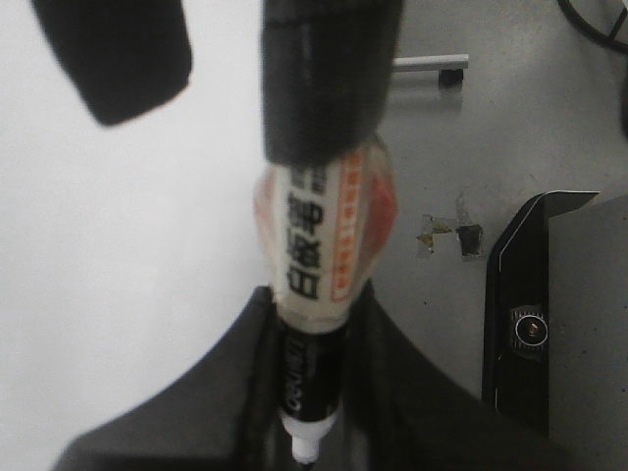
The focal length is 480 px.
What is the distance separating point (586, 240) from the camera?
660 mm

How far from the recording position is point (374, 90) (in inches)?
2.64

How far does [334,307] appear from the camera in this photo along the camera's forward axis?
0.316 feet

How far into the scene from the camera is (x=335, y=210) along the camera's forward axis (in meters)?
0.08

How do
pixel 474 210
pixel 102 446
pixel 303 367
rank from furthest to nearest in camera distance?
pixel 474 210 > pixel 303 367 > pixel 102 446

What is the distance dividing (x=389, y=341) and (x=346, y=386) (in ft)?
0.05

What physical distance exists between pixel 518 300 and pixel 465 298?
142mm

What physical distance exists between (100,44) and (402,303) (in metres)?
0.96

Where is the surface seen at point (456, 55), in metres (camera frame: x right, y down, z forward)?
(0.298, -0.332, 1.016)

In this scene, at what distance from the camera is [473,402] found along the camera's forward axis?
0.07 meters

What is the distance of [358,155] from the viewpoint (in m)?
0.07

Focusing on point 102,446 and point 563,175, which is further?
point 563,175

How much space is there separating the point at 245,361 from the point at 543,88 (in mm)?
1119

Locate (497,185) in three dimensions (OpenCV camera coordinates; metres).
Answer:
(0.379, -0.058, 1.005)

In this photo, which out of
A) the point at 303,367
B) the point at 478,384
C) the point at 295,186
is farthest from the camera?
the point at 478,384

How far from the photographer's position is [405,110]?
1.11 m

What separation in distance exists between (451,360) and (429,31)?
750 mm

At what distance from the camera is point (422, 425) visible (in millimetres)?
64

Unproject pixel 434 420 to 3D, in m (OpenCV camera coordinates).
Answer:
(0.016, 0.028, 0.066)

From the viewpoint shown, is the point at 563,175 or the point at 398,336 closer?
the point at 398,336

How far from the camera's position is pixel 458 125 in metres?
1.07

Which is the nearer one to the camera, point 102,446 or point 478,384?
point 102,446
